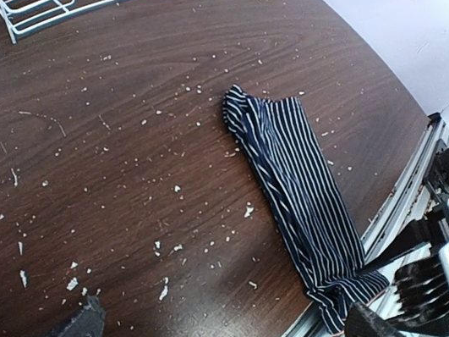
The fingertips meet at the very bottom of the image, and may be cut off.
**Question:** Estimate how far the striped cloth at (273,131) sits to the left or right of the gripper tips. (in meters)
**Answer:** Right 0.049 m

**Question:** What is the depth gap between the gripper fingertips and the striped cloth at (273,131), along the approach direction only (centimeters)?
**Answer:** 22.1 cm

